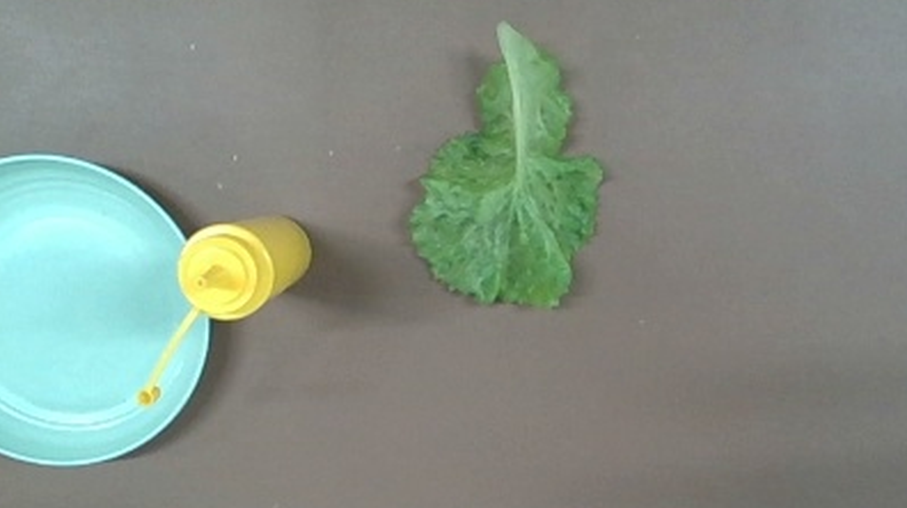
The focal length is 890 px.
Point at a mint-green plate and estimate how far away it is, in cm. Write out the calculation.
Position in the image: (40, 303)
Endpoints: (5, 158), (87, 463)
Span in pixels = sqrt((87 - 5)^2 + (463 - 158)^2) = 316 px
Actual span ≈ 19.9 cm
Depth = focal length * actual span / span in pixels = 890 * 19.9 / 316 = 56.0 cm
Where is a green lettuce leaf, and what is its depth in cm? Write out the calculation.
Position in the image: (502, 218)
Endpoints: (466, 293), (565, 95)
Span in pixels = sqrt((565 - 466)^2 + (293 - 95)^2) = 221 px
Actual span ≈ 14.0 cm
Depth = focal length * actual span / span in pixels = 890 * 14.0 / 221 = 56.4 cm
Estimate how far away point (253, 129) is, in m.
0.562
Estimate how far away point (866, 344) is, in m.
0.596
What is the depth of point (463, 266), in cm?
57.5
